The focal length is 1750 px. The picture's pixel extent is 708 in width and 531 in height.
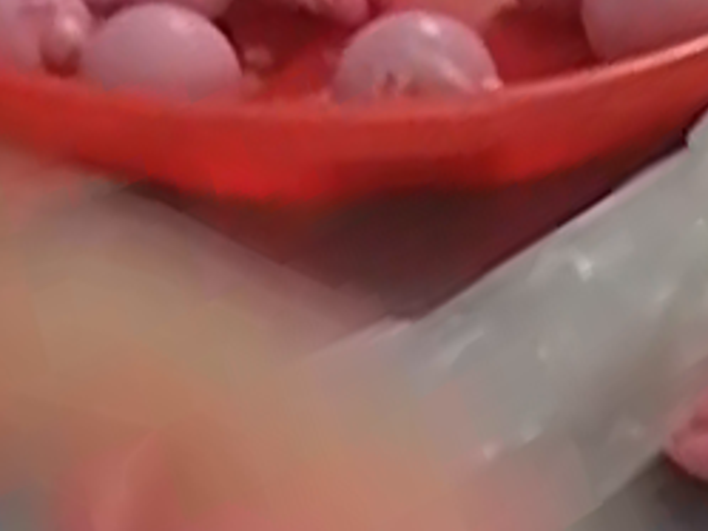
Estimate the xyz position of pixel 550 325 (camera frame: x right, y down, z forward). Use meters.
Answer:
(0.027, 0.008, 0.244)

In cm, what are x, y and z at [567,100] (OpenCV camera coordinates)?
(3.6, -2.8, 29.7)

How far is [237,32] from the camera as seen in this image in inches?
13.80

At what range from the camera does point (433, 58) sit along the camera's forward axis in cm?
31.3

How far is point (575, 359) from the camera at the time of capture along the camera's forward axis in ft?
0.81

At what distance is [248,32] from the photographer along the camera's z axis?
13.98 inches

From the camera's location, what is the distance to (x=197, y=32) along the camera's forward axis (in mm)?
322

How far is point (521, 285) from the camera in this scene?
0.24 m

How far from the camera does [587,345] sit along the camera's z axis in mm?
246

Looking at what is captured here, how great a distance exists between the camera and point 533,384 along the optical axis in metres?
0.25

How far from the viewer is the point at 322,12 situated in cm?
35.2
